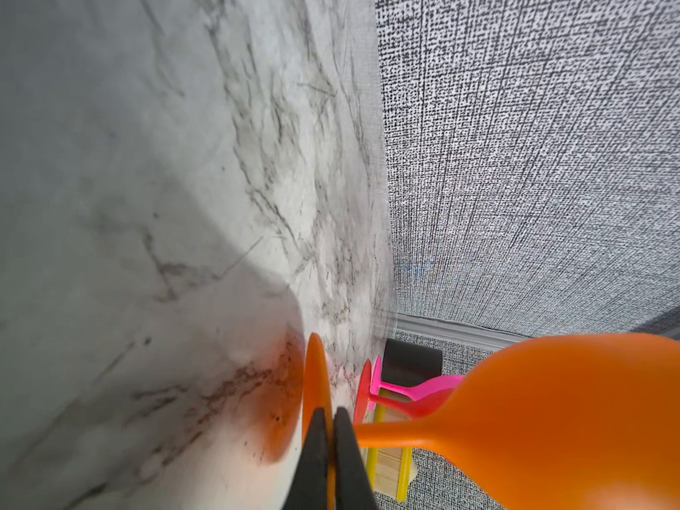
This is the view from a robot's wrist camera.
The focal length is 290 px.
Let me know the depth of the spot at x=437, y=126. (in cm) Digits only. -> 31.7
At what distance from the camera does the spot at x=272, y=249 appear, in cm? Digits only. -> 9.6
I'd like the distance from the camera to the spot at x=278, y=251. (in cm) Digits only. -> 10.1
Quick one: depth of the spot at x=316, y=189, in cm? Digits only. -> 12.9
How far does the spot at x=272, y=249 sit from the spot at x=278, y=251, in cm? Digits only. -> 0.5
